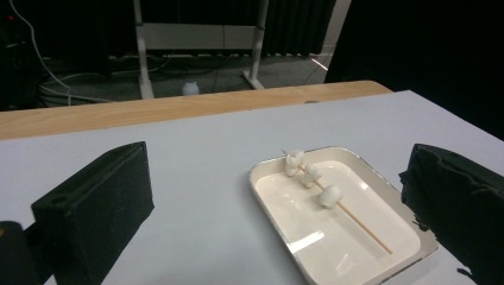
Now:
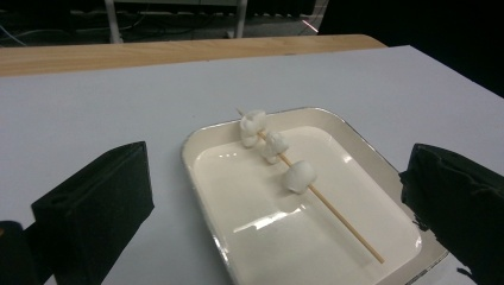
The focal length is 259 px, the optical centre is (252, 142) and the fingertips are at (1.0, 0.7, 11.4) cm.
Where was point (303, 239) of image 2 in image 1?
[335, 239]
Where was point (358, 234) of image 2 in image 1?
[373, 235]
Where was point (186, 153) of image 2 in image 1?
[251, 180]
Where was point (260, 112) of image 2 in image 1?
[300, 151]
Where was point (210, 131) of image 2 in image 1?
[265, 164]
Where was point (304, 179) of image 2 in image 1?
[334, 198]
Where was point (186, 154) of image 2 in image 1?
[251, 181]
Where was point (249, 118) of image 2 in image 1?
[292, 155]
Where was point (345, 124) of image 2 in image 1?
[360, 159]
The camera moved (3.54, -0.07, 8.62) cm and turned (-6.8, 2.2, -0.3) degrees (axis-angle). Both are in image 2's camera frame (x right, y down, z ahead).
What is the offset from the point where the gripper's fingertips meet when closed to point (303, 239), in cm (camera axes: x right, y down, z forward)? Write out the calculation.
Match in image 1: (335, 239)
Lens distortion: small
Without the rotation = (335, 239) rotated by (6.8, -2.2, 0.3) degrees = (321, 205)
Shift in y = 205 - 239 = -34 px
Pixels from centre = 205 - 142 = 63 px
Depth = (focal length * move down - pixels from centre * move ahead) / shift = (259 * (-0.07) - 63 * 8.62) / (-34) = (-18.13 - 543.06) / (-34) = -561.19 / (-34) = 16.5 cm
Right of the camera = (x - centre x) * depth / focal length = (303 - 252) * 16.5 / 259 = 3.2 cm
Down from the camera = (y - centre y) * depth / focal length = (239 - 142) * 16.5 / 259 = 6.2 cm
From the fingertips = (right, down, depth) - fingertips = (3.2, 6.2, 16.5) - (1.0, 0.7, 11.4) = (2.2, 5.5, 5.1) cm
Would closing now pinch that exact spot? no
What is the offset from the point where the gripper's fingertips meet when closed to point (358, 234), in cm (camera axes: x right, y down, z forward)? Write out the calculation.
Match in image 1: (373, 235)
Lens distortion: small
Without the rotation = (373, 235) rotated by (6.8, -2.2, 0.3) degrees = (357, 201)
Shift in y = 201 - 234 = -33 px
Pixels from centre = 201 - 142 = 59 px
Depth = (focal length * move down - pixels from centre * move ahead) / shift = (259 * (-0.07) - 59 * 8.62) / (-33) = (-18.13 - 508.58) / (-33) = -526.71 / (-33) = 16.0 cm
Right of the camera = (x - centre x) * depth / focal length = (358 - 252) * 16.0 / 259 = 6.5 cm
Down from the camera = (y - centre y) * depth / focal length = (234 - 142) * 16.0 / 259 = 5.7 cm
From the fingertips = (right, down, depth) - fingertips = (6.5, 5.7, 16.0) - (1.0, 0.7, 11.4) = (5.5, 5.0, 4.6) cm
Would closing now pinch that exact spot? no
